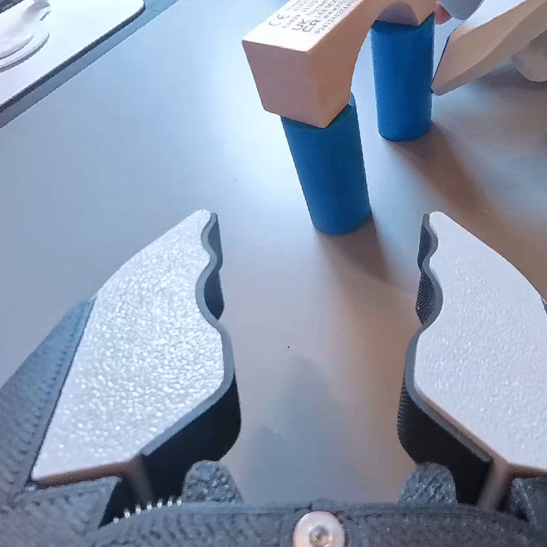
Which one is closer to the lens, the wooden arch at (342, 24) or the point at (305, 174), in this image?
the wooden arch at (342, 24)

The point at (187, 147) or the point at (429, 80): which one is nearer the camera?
the point at (429, 80)

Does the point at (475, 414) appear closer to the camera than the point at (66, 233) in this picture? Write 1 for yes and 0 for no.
1

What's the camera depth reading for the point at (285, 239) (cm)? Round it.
21 centimeters

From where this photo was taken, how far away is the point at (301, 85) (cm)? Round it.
14 centimeters

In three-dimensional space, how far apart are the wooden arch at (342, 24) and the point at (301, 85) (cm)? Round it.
2 centimeters

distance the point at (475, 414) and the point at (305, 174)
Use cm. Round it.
13 centimeters

